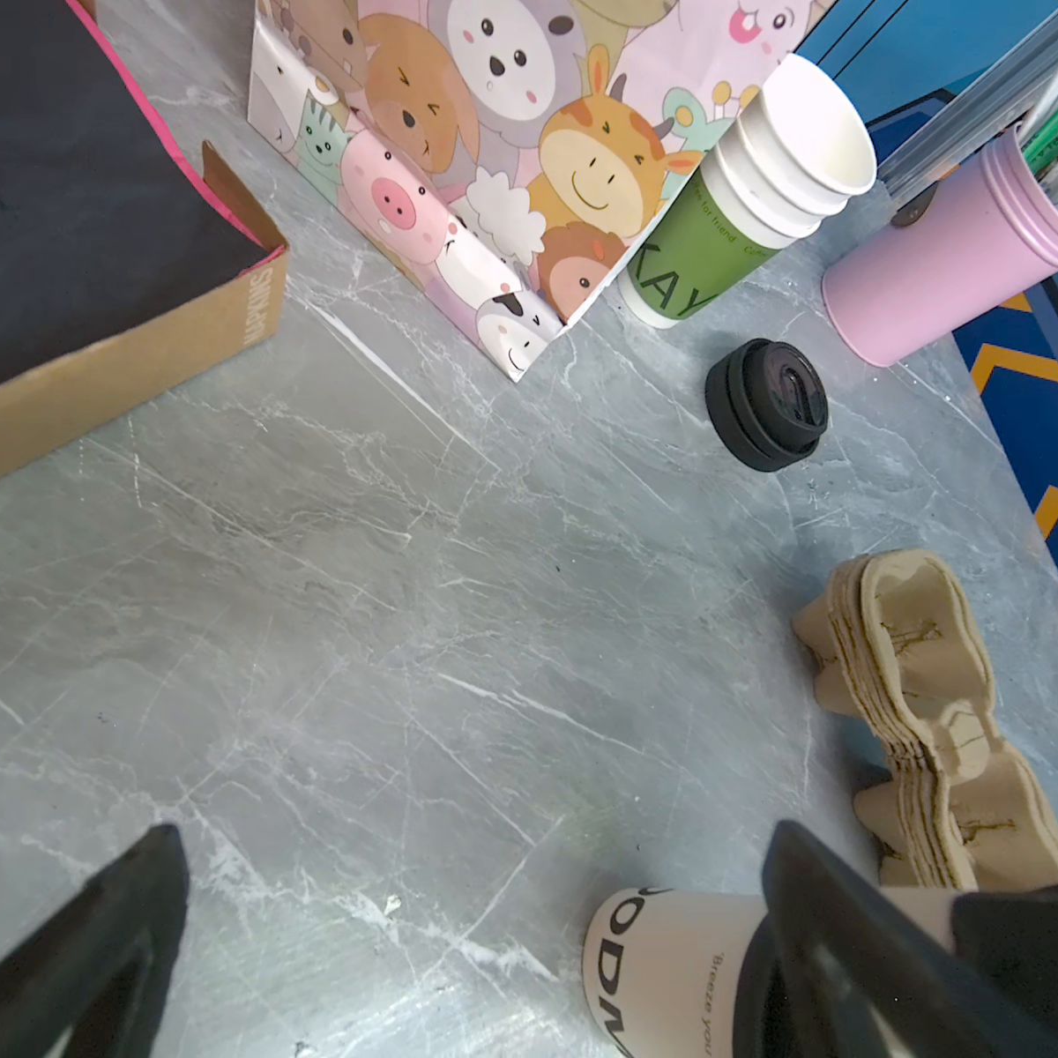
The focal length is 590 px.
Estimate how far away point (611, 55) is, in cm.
21.4
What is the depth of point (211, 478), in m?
0.272
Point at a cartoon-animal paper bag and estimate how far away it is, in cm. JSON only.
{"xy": [479, 137], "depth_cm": 26.4}
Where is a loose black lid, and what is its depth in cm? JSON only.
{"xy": [766, 402], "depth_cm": 40.5}
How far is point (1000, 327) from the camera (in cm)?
67.4
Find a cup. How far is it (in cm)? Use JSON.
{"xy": [661, 972], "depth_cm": 22.9}
